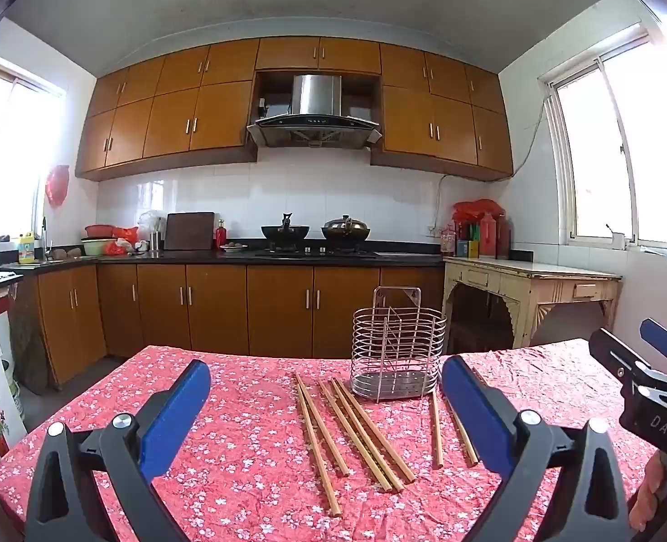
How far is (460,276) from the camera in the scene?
53.83 inches

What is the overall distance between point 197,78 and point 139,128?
570mm

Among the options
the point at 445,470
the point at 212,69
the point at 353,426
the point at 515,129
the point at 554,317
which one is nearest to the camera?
the point at 445,470

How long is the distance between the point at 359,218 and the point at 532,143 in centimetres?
150.0

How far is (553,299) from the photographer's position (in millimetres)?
823

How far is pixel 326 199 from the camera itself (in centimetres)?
206.3

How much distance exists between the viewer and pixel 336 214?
208.0 cm

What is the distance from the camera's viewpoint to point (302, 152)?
201.3 cm

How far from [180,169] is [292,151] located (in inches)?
36.94

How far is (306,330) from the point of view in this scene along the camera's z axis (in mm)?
1573

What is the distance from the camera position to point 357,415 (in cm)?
35.6

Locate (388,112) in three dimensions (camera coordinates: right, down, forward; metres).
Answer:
(0.379, -1.081, 1.666)

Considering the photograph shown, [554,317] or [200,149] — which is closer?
[554,317]

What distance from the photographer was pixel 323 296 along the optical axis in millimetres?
1559

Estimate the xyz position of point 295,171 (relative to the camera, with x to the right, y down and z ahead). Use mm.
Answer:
(-287, -761, 2023)

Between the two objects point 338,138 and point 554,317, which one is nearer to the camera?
point 554,317

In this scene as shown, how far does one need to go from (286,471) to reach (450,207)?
2297 millimetres

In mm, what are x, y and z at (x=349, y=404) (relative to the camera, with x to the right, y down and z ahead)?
(25, 199, 385)

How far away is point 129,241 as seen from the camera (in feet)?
5.935

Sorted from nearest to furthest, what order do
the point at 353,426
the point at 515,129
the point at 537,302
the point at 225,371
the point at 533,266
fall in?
1. the point at 353,426
2. the point at 225,371
3. the point at 537,302
4. the point at 533,266
5. the point at 515,129

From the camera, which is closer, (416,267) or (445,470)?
(445,470)

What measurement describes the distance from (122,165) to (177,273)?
1.106 m

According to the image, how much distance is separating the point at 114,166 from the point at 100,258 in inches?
29.78
